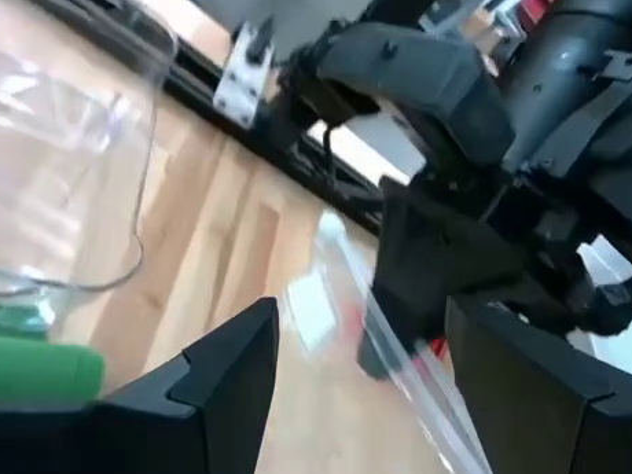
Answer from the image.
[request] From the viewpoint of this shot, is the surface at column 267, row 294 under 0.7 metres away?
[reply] Yes.
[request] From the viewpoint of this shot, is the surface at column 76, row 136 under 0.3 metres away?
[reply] No.
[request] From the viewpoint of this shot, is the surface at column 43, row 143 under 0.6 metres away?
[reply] Yes.
